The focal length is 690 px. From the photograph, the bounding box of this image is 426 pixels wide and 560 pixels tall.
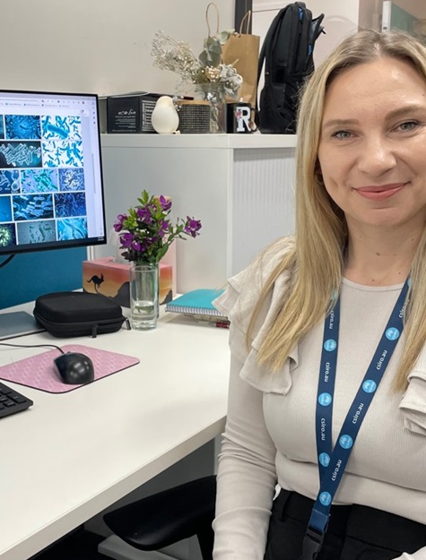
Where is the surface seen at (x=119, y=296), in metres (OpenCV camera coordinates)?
(-0.25, 0.04, 1.84)

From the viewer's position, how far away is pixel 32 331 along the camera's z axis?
163 cm

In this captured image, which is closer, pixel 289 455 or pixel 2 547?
pixel 2 547

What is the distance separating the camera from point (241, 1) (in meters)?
2.78

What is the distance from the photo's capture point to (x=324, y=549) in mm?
1015

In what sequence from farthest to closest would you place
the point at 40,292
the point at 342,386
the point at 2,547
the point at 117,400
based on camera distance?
the point at 40,292, the point at 117,400, the point at 342,386, the point at 2,547

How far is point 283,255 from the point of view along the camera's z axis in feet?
3.86

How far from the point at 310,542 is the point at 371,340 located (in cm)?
30

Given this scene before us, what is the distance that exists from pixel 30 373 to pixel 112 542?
90 cm

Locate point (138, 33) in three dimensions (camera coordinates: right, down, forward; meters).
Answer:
(-0.25, -0.83, 2.29)

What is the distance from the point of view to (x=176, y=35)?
2.47m

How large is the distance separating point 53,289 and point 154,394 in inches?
33.8

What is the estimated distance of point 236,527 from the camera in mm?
1090

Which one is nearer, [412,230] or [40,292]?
[412,230]

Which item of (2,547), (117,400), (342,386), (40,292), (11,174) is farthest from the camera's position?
(40,292)

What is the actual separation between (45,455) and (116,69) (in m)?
1.50

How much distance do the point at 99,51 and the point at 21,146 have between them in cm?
68

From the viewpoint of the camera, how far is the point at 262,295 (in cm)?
113

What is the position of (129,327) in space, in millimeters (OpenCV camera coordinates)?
(-206, 116, 1714)

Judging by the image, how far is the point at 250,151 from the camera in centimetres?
195

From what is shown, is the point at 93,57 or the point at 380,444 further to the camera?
the point at 93,57

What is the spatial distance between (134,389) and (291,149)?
1.12m

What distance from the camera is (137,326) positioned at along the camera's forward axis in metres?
1.70
